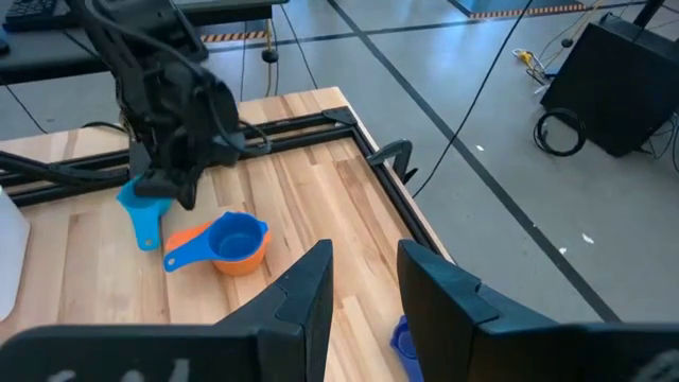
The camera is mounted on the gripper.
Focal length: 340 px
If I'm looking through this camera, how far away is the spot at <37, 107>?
approx. 2.00m
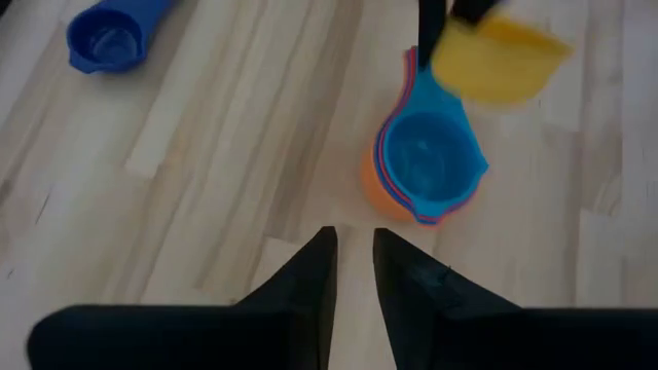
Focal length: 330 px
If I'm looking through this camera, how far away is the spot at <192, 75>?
approx. 0.28m
